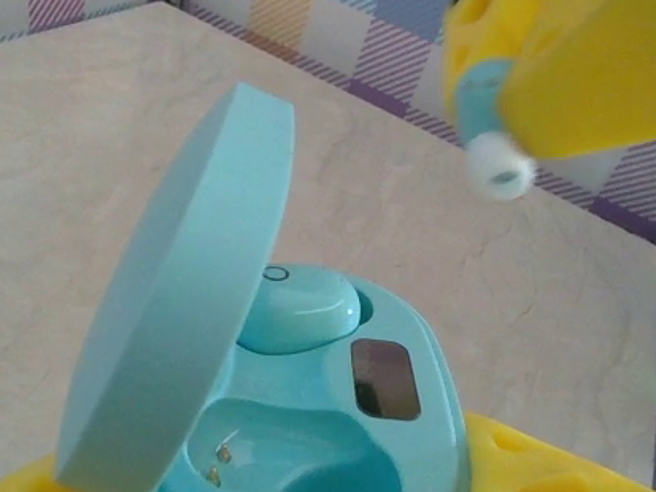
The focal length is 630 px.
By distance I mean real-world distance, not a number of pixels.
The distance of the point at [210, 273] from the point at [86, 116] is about 580 mm.
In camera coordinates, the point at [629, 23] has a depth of 96 mm.
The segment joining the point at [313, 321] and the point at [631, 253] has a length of 663 mm.
